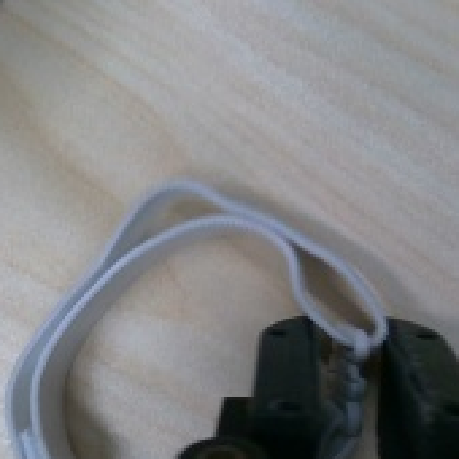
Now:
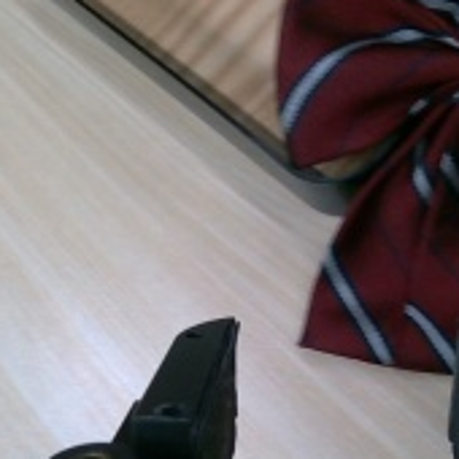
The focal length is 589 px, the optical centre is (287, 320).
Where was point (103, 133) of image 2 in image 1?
out of view
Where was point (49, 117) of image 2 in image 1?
out of view
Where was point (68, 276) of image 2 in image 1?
out of view
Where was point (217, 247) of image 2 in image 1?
out of view
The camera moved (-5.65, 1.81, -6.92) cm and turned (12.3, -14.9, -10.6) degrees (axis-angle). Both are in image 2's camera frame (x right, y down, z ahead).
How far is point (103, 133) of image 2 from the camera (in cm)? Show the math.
In image 1: out of view, so can't triangulate
Depth by eye ≈ 23.5 cm
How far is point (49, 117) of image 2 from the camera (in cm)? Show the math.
In image 1: out of view, so can't triangulate
Depth by eye ≈ 24.4 cm
